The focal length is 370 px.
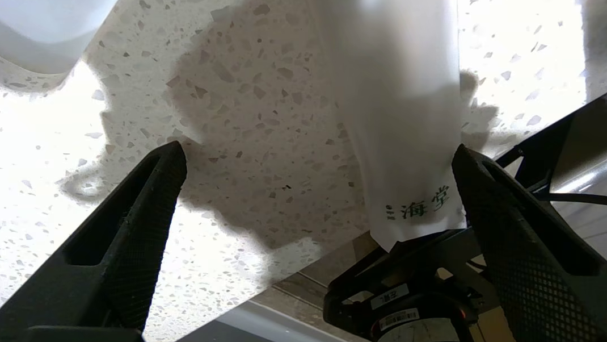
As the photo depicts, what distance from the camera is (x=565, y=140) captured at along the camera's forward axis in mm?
266

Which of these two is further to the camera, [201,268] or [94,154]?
[201,268]

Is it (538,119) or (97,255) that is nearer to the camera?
(97,255)

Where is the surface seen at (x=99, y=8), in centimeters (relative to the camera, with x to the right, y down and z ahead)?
(-5.4, -4.3, 9.6)

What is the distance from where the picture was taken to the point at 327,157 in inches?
5.34

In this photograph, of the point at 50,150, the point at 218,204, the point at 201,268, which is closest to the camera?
the point at 50,150

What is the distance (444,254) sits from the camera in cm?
31.2

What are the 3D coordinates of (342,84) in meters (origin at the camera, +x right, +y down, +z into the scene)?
(0.011, -0.026, 0.110)

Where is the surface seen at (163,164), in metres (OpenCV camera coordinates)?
(-0.043, -0.002, 0.110)

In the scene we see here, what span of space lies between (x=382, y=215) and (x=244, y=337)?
28.53 inches

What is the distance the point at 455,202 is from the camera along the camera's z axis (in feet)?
0.463

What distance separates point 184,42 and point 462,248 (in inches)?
11.02

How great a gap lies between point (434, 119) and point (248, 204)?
0.078 m

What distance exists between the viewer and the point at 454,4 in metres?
0.098

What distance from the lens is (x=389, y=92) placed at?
10.5cm

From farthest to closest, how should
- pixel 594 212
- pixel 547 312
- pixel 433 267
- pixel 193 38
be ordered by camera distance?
pixel 433 267 → pixel 594 212 → pixel 193 38 → pixel 547 312

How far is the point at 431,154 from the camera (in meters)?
0.119

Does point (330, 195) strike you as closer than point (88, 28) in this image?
No

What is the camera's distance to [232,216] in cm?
15.4

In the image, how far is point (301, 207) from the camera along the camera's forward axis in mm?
153

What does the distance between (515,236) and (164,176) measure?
97 mm

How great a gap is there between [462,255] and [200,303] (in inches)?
8.72

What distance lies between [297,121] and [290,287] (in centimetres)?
64.6
